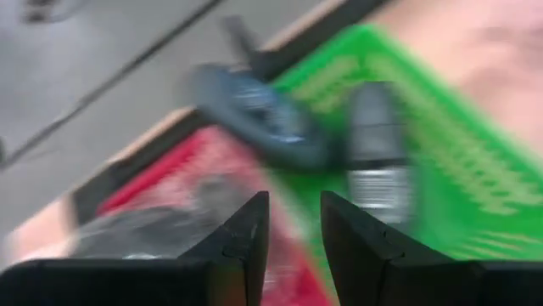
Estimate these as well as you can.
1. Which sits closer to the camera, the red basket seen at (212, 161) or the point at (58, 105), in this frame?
the red basket seen at (212, 161)
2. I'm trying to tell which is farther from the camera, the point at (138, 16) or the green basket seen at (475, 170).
the point at (138, 16)
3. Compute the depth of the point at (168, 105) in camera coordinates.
1.52 m
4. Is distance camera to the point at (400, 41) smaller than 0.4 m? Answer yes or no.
yes
